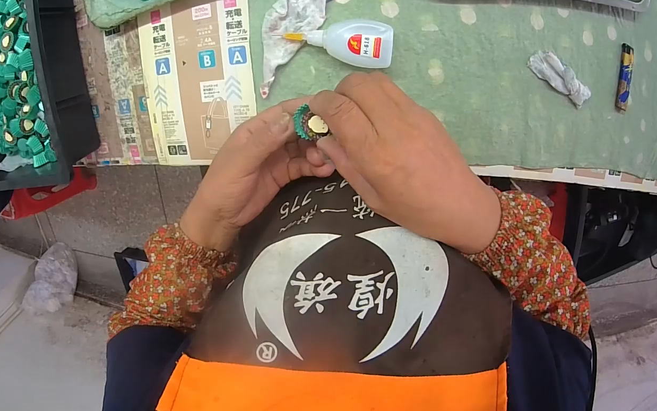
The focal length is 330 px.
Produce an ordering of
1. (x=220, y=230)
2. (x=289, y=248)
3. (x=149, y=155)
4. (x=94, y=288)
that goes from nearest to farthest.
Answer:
(x=289, y=248)
(x=220, y=230)
(x=149, y=155)
(x=94, y=288)

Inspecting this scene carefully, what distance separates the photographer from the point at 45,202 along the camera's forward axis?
3.147 ft

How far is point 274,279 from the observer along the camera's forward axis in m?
0.25

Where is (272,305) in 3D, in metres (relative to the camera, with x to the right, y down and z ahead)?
(-0.040, 0.075, 0.235)

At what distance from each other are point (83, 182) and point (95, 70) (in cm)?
119.4

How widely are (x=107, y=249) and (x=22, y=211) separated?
27.98 inches

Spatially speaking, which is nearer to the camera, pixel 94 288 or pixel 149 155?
pixel 149 155

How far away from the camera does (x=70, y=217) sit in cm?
145.9

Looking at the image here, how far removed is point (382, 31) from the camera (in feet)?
0.85

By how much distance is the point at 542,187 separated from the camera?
3.604 ft

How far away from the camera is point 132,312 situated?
1.071 ft

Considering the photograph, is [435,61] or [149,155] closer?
[435,61]

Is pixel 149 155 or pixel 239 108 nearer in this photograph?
pixel 239 108

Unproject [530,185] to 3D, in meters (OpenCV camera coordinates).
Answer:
(0.818, -0.068, 1.129)

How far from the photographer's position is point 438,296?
8.59 inches

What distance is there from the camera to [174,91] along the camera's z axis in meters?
0.33

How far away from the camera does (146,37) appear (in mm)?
302

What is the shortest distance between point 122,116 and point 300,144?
245 millimetres

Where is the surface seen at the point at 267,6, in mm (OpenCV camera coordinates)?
(-52, -199, 279)

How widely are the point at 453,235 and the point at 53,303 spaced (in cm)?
204.6

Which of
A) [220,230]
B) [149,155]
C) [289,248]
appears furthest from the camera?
[149,155]

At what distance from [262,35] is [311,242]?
207mm

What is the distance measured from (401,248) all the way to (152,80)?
0.33 metres
